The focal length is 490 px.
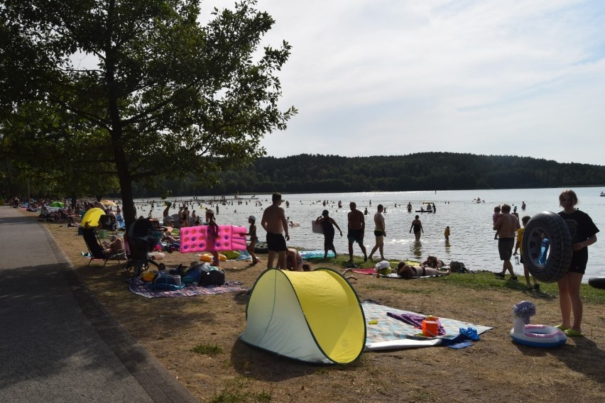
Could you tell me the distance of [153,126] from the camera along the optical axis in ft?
40.5

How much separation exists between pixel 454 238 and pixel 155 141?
2269 cm

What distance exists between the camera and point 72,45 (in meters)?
11.5

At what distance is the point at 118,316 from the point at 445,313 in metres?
5.02

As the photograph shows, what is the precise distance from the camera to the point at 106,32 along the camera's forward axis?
37.1 ft

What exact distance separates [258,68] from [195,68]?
1824 mm

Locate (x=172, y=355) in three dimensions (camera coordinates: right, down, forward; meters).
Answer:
(-1.43, 1.69, 5.40)

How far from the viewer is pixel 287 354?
5.34 metres

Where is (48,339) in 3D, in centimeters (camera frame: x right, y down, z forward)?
(-307, 167, 593)

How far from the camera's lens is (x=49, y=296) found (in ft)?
27.9

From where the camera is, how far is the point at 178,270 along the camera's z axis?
34.1 feet

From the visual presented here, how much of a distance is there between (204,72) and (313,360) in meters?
8.05

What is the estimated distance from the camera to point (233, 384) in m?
4.54

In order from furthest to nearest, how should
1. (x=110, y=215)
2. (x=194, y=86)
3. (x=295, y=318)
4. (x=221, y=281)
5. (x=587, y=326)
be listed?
(x=110, y=215) → (x=194, y=86) → (x=221, y=281) → (x=587, y=326) → (x=295, y=318)

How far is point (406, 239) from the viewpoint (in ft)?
97.8

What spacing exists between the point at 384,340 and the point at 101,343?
3.39 metres

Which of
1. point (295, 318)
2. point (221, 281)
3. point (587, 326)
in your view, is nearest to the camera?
point (295, 318)

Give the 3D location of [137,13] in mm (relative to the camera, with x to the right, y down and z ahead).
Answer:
(-3920, -4459, 11641)

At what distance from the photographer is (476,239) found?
95.6ft

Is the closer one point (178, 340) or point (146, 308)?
point (178, 340)

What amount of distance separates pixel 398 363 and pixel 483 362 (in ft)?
3.11

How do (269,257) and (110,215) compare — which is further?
(110,215)

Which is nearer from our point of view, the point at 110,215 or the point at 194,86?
the point at 194,86
